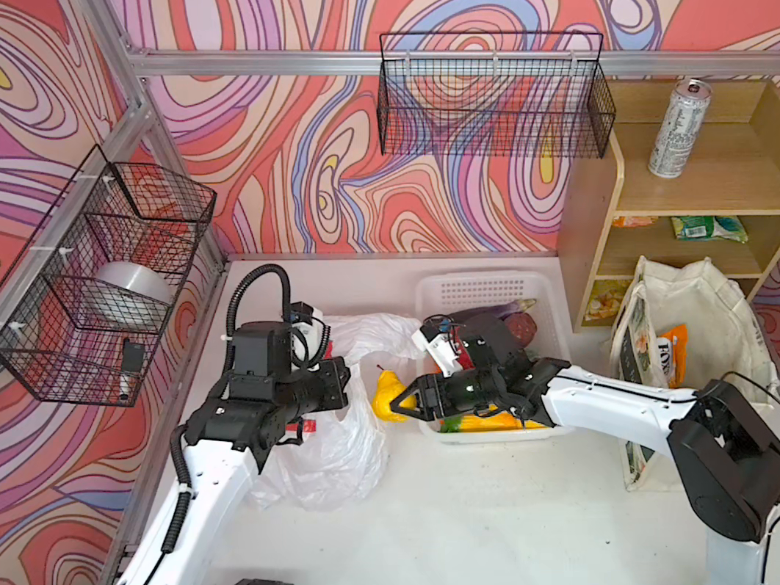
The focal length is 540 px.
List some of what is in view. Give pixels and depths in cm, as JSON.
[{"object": "wooden shelf unit", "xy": [612, 214], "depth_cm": 86.4}, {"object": "silver tape roll", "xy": [139, 277], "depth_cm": 74.9}]
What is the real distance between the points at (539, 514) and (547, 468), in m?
0.08
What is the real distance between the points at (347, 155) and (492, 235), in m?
0.37
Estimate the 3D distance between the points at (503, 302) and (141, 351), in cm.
64.4
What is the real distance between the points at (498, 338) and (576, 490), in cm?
35.8
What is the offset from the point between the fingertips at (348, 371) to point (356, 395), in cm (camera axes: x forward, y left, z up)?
-2.3, -1.6, -3.2
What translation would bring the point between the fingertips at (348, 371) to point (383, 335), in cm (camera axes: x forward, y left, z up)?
3.7, -4.8, 5.3
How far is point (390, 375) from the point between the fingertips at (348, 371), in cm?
8.3
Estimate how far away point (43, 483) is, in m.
0.74
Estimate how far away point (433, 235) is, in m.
1.25
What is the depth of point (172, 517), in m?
0.45
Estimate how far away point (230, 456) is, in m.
0.51
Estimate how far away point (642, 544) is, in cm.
83.9
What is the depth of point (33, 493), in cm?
71.8
